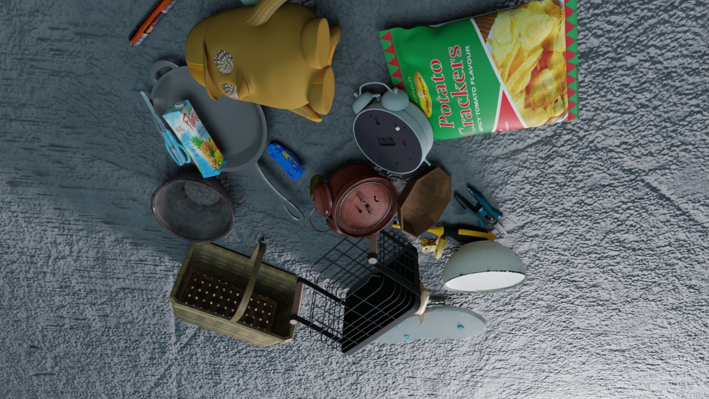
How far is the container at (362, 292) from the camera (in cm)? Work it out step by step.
Edge pixels: (312, 332), (412, 245)
Physical span parallel to the image plane ≈ 25.0 cm
Span in the image = √((412 − 312)² + (332 − 245)²) = 133 px
Focal length ≈ 510 px
Depth = focal length × physical span / span in the image = 510 × 25.0 / 133 = 95.9 cm
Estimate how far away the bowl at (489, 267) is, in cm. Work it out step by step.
Edge pixels: (443, 274), (525, 268)
Physical span parallel to the image plane ≈ 15.4 cm
Span in the image = √((525 − 443)² + (274 − 268)²) = 82 px
Depth = focal length × physical span / span in the image = 510 × 15.4 / 82 = 95.8 cm
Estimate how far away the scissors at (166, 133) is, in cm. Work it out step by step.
Edge pixels: (140, 91), (190, 162)
Physical span parallel to the image plane ≈ 14.0 cm
Span in the image = √((190 − 140)² + (162 − 91)²) = 87 px
Depth = focal length × physical span / span in the image = 510 × 14.0 / 87 = 82.1 cm
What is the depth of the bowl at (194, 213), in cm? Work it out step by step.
Edge pixels: (151, 207), (234, 207)
Physical span parallel to the image plane ≈ 14.9 cm
Span in the image = 234 − 151 = 83 px
Depth = focal length × physical span / span in the image = 510 × 14.9 / 83 = 91.6 cm
